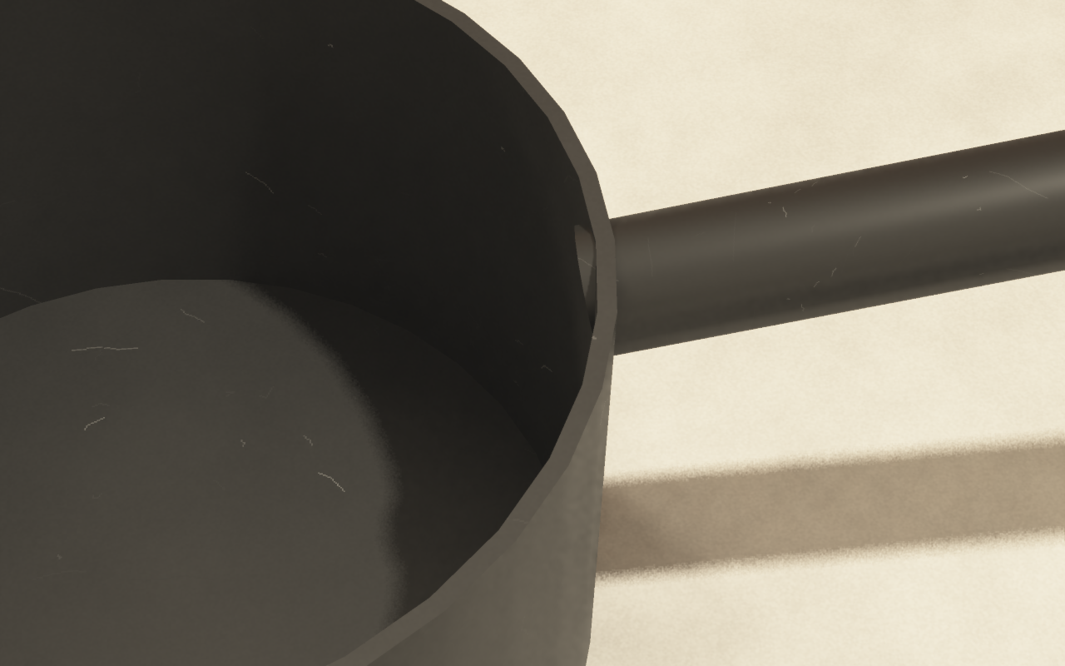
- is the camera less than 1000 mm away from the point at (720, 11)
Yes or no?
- Yes
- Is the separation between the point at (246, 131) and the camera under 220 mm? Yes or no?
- No
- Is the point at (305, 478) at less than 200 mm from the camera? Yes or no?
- No
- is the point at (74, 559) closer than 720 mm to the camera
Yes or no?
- Yes
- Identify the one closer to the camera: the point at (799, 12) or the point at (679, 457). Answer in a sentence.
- Measured from the camera, the closer of the point at (799, 12) and the point at (679, 457) is the point at (679, 457).
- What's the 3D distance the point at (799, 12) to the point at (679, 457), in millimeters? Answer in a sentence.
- The point at (679, 457) lies at a distance from the point at (799, 12) of about 136 mm.
